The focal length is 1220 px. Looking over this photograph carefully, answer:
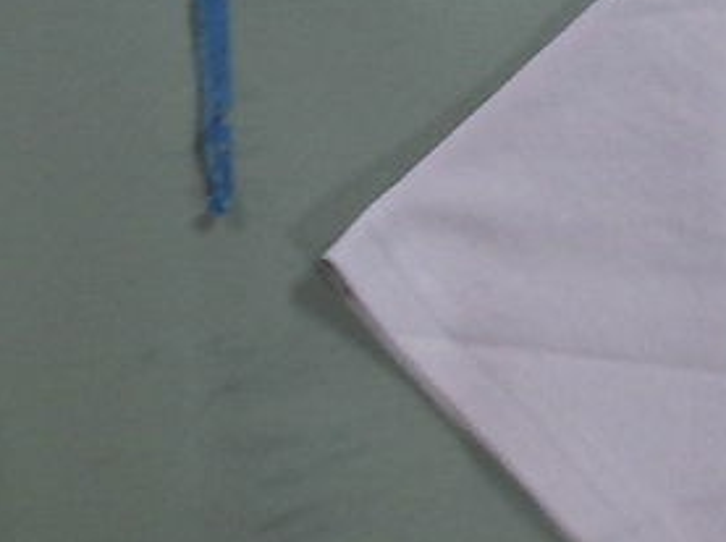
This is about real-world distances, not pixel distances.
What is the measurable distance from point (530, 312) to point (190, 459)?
0.288 feet

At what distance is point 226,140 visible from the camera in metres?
0.28

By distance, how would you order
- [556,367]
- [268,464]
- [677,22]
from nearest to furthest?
1. [268,464]
2. [556,367]
3. [677,22]

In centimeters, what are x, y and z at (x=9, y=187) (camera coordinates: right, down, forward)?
(-7.7, -1.8, 26.6)

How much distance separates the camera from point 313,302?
28.0 centimetres

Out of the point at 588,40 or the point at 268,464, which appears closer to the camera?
the point at 268,464

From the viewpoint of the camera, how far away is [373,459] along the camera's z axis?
27.8 centimetres

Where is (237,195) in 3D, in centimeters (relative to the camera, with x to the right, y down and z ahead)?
(-2.9, -1.7, 27.9)

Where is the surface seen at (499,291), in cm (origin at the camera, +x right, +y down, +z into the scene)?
(3.2, 0.5, 29.1)

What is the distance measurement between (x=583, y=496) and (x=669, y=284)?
0.06m

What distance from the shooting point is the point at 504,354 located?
0.946 ft

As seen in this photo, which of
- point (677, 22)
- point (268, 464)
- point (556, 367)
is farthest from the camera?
point (677, 22)

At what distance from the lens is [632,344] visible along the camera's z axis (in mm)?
298

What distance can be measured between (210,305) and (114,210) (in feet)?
0.10

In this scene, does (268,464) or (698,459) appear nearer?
(268,464)

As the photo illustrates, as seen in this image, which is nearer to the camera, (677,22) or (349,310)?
(349,310)

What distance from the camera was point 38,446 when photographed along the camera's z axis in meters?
0.26

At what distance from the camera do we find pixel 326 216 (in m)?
0.28

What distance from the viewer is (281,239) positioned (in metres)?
0.28

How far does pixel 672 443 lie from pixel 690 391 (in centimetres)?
1.4

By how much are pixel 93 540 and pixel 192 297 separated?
58mm

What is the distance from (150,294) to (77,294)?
16 mm

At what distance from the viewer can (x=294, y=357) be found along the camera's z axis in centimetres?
27.7
